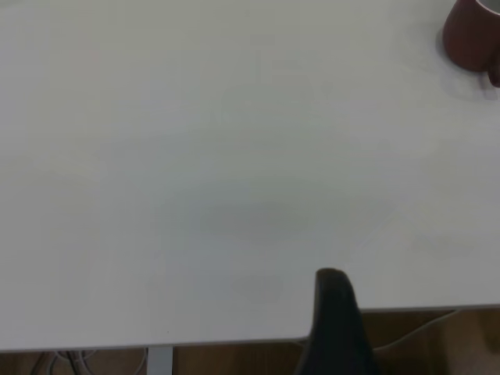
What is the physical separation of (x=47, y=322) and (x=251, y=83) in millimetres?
334

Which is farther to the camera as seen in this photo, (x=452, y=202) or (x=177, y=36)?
(x=177, y=36)

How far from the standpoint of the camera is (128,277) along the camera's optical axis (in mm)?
468

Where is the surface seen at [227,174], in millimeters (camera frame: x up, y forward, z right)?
(21, 516, -30)

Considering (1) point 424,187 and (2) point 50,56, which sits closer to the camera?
(1) point 424,187

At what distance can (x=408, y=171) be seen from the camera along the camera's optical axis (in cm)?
51.8

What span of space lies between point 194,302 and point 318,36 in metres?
0.355

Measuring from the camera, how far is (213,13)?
0.611 m

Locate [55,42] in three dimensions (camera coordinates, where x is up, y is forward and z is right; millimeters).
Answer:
(184, 590, -243)

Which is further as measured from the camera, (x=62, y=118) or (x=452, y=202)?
(x=62, y=118)

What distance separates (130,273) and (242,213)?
12.6 centimetres

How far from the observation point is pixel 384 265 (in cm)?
47.4

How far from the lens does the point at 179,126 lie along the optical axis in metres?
0.541

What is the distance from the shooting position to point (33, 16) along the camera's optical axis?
23.96 inches

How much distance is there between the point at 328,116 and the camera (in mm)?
546

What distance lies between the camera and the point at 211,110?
550mm

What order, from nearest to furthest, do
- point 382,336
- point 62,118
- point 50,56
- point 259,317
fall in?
point 259,317 < point 62,118 < point 50,56 < point 382,336

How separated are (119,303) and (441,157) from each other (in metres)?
0.368

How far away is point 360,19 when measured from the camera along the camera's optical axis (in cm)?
60.8

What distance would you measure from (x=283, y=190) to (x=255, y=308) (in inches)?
5.05

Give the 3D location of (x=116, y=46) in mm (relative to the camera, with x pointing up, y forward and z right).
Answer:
(179, 588, -169)

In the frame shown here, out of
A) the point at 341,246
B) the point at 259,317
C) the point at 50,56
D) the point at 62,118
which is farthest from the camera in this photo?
the point at 50,56

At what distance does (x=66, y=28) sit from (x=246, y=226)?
1.136 ft
